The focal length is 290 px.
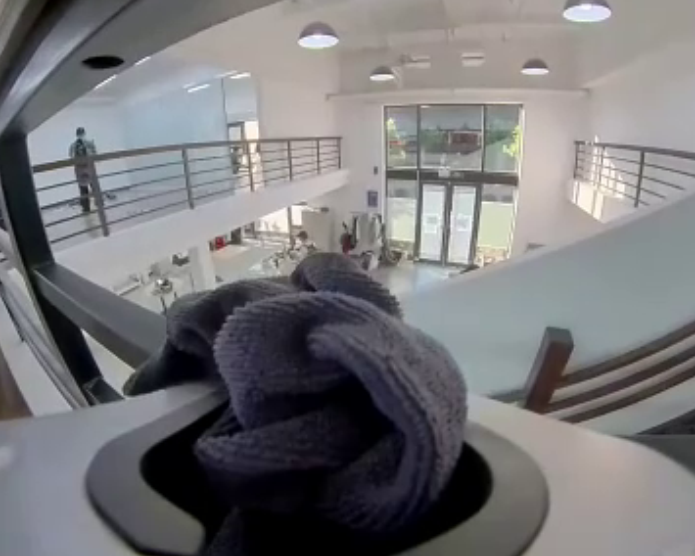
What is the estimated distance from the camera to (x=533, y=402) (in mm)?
1443

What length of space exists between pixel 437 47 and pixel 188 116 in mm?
5158

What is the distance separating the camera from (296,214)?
804.9cm

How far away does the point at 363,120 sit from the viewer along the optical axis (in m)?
6.39

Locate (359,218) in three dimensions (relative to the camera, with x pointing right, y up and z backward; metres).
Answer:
(0.305, 1.493, -7.324)

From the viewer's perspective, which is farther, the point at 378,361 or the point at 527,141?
the point at 527,141

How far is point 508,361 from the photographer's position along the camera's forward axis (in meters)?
1.54

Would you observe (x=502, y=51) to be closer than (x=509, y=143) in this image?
Yes

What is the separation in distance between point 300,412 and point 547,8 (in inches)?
232.66

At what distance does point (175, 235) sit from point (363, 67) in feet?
17.83

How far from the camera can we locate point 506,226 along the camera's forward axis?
652.5 cm

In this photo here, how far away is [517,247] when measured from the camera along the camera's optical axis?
21.155ft

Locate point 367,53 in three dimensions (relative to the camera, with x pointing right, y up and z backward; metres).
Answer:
(0.516, 4.838, -5.388)

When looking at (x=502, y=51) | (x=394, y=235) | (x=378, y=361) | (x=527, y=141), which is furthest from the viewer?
(x=394, y=235)

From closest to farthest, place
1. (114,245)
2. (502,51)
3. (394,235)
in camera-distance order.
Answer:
(114,245) < (502,51) < (394,235)

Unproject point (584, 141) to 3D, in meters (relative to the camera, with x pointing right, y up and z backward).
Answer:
(4.659, 2.471, -4.599)

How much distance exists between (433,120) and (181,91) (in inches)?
213.86

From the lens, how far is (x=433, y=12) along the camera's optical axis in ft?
12.32

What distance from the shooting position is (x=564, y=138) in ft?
16.24

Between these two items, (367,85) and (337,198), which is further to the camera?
(337,198)

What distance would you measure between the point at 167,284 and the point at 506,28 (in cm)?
838.5

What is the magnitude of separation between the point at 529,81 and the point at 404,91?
8.316 feet

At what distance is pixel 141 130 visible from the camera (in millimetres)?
5042
